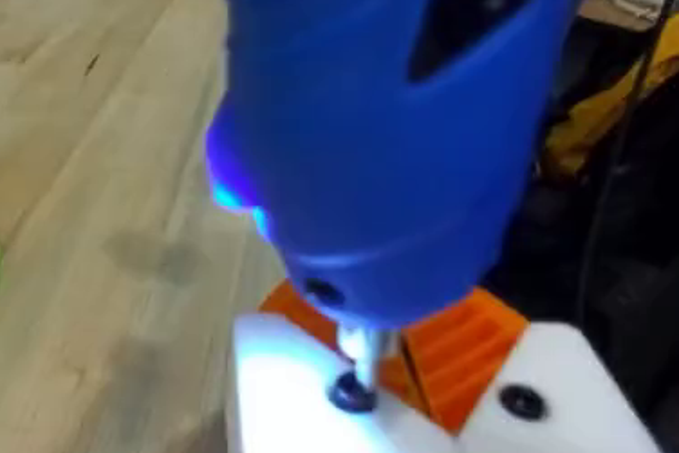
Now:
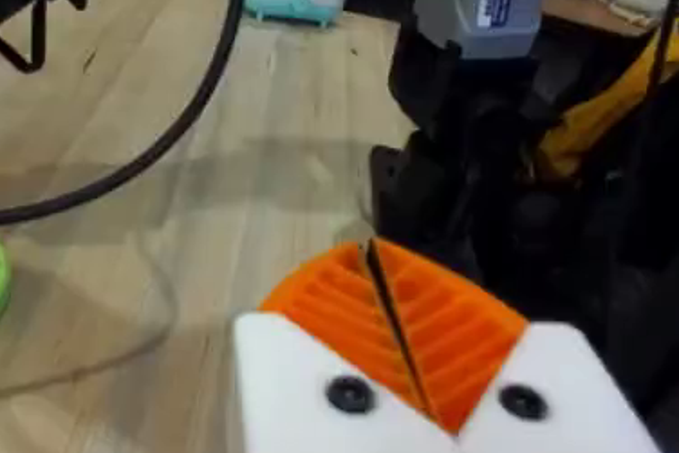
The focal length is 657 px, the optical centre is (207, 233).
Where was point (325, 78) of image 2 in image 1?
hidden
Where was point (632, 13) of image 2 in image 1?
[639, 7]
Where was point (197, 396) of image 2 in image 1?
[201, 396]
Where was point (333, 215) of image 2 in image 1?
hidden
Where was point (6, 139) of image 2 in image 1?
[9, 143]
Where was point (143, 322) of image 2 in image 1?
[147, 323]
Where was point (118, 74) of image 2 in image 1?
[120, 76]
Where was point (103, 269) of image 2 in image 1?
[107, 271]
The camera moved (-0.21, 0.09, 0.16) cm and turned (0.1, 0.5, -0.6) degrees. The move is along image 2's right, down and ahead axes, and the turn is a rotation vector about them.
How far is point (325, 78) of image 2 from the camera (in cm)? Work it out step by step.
Same point in image 1: hidden, so can't triangulate
Estimated depth ≈ 70.6 cm
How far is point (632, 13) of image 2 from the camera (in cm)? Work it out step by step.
Same point in image 1: (639, 7)
Lens distortion: small
With the camera's turn undone = (639, 7) rotated by (-0.1, -0.5, 0.6) degrees = (633, 14)
Shift in x = 633 - 632 = 1 px, too small to triangulate
Estimated depth ≈ 179.3 cm
